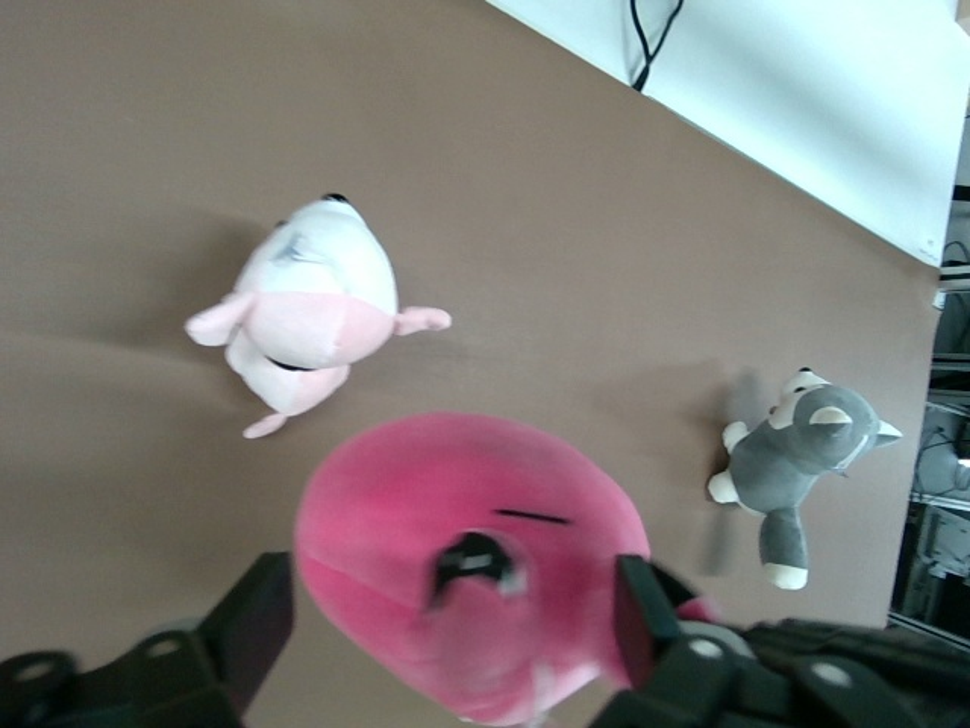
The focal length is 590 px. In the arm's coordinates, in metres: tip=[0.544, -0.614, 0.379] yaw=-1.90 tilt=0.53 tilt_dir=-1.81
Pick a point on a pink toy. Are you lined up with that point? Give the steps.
Pink toy: pixel (455, 501)
Going straight down, the gripper lands at: (452, 592)
Gap right in the image ≈ 0.005 m
Gap up in the image ≈ 0.024 m
Image right, in the arm's axes = (cos(yaw), sin(yaw)) = (cos(-1.90), sin(-1.90)) = (-0.323, -0.946)
Image up, in the arm's axes = (-sin(yaw), cos(yaw)) = (0.946, -0.323)
Move = gap right × image right + gap up × image up = 0.005 × (-0.323, -0.946) + 0.024 × (0.946, -0.323) = (0.021, -0.012) m
New position = tip + move = (0.544, -0.614) + (0.021, -0.012) = (0.565, -0.626) m
Length of the move = √(0.021² + (-0.012)²) = 0.024 m
Lined up (within 0.02 m)? 0.024 ≥ 0.02, so no
